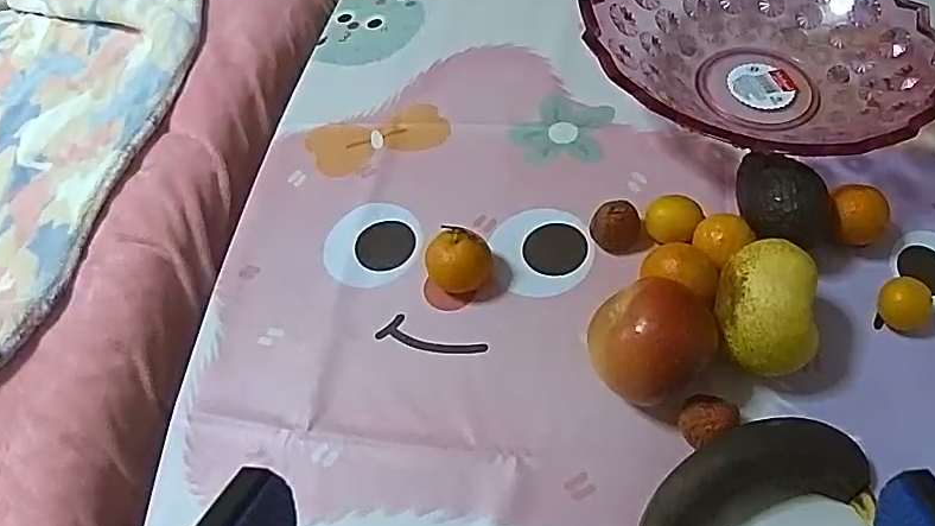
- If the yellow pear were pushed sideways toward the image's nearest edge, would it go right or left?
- right
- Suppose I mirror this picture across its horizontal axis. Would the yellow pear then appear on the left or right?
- right
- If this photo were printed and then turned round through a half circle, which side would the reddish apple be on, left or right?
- left
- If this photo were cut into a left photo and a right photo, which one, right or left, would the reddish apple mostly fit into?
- right
